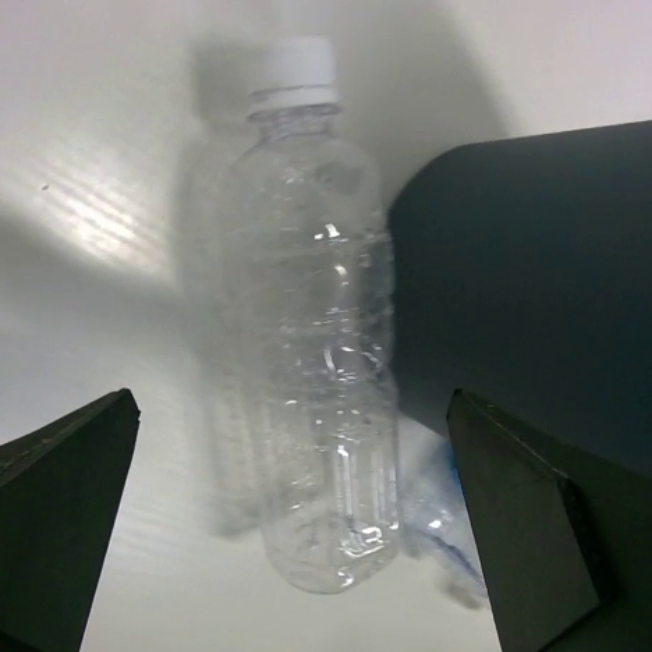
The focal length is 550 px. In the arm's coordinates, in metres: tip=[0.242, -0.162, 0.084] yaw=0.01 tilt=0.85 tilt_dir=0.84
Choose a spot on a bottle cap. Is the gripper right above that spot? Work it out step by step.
Bottle cap: pixel (298, 68)
Where the gripper would land: (167, 338)
Gap right in the image ≈ 0.032 m
Gap up in the image ≈ 0.093 m
Image right, in the arm's axes = (cos(yaw), sin(yaw)) = (cos(0.01), sin(0.01)) = (1.000, 0.010)
Image up, in the arm's axes = (-sin(yaw), cos(yaw)) = (-0.010, 1.000)
Move = gap right × image right + gap up × image up = 0.032 × (1.000, 0.010) + 0.093 × (-0.010, 1.000) = (0.031, 0.093) m
Goal = tip + move = (0.242, -0.162) + (0.031, 0.093) = (0.273, -0.069) m
Length of the move = √(0.031² + 0.093²) = 0.098 m
Lined up (within 0.02 m)? 0.098 ≥ 0.02, so no
